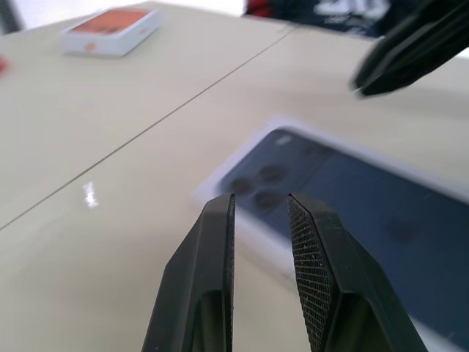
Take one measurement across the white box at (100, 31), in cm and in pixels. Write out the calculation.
Actual size ≈ 13.6 cm
Endpoints: (62, 31), (152, 31)
Size in the image = 152 - 62 = 90 px
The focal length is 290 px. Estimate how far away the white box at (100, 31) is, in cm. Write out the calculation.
Distance = focal length * actual size / size in the image = 290 * 13.6 / 90 = 43.8 cm
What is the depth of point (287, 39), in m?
0.49
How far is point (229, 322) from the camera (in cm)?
6.1
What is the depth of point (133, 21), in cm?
44.4
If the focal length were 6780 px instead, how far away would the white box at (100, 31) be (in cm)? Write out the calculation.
Distance = focal length * actual size / size in the image = 6780 * 13.6 / 90 = 1024.5 cm
